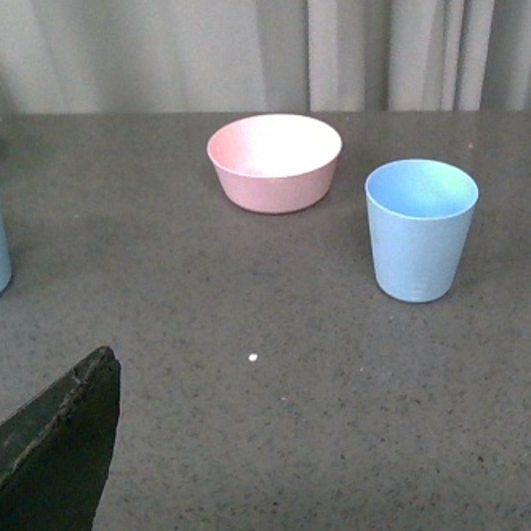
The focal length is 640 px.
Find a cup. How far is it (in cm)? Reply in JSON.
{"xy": [421, 202], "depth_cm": 47.7}
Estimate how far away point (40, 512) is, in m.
0.075
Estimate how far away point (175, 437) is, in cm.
36.6
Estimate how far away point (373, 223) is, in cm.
44.2
